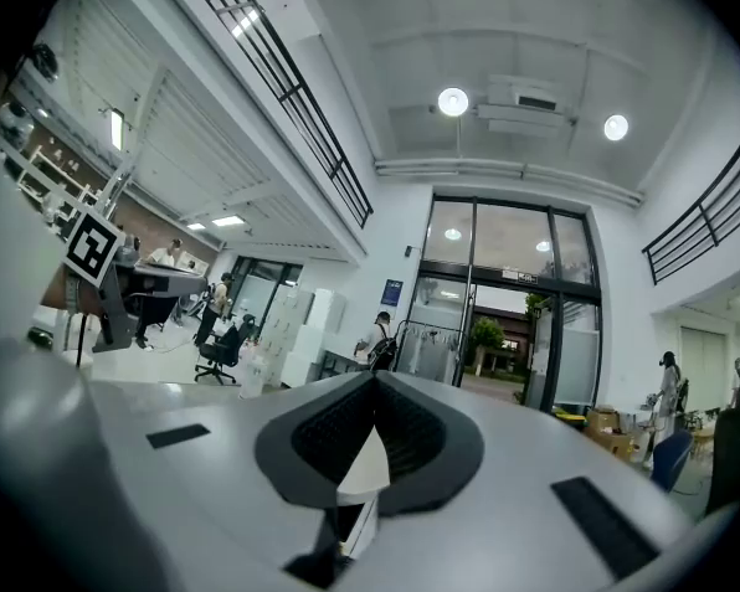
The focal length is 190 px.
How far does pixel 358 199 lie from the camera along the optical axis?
3033 mm

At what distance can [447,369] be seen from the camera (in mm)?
2086

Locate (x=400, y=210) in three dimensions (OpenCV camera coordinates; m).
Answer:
(0.570, -1.611, 3.293)

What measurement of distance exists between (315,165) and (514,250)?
3.228 meters

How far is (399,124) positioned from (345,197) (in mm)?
2059

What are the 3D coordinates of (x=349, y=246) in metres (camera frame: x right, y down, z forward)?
(-0.314, -0.754, 2.782)

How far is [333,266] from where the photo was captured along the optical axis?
11.274 feet

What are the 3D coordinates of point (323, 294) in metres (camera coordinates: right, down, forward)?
(-0.728, -0.016, 2.896)

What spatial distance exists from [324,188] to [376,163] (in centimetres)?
213.3

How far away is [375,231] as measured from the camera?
10.941 feet

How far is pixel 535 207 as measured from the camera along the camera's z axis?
2.602 meters

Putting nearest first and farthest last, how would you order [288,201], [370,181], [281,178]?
[281,178]
[288,201]
[370,181]

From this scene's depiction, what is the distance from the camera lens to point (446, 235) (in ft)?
10.133

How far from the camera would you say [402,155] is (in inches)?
138.52

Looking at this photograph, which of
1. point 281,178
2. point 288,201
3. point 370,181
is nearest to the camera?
point 281,178

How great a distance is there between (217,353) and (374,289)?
261.5 cm

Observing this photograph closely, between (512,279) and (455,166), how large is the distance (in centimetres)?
223.6

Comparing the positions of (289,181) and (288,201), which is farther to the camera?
(288,201)

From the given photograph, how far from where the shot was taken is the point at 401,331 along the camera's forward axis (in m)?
2.688

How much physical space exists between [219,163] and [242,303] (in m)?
3.297

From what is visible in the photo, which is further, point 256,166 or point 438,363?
point 438,363

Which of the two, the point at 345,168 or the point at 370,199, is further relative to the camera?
the point at 370,199

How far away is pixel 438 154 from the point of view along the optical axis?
3191mm
